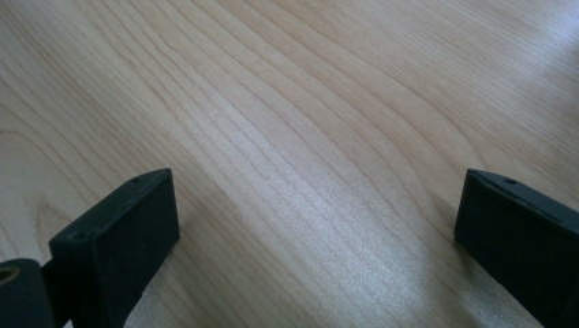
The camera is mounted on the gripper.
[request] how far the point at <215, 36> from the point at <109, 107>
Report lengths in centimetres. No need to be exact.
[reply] Around 6 centimetres, point to point.
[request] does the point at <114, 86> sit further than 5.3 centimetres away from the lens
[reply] Yes
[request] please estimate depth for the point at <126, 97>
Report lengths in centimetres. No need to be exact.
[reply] Roughly 12 centimetres.
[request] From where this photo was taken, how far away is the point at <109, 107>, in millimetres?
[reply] Its depth is about 121 millimetres.
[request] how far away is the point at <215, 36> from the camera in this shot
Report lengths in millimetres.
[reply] Somewhere near 140 millimetres.
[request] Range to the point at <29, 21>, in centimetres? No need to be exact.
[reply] The camera is 15 centimetres from the point at <29, 21>.
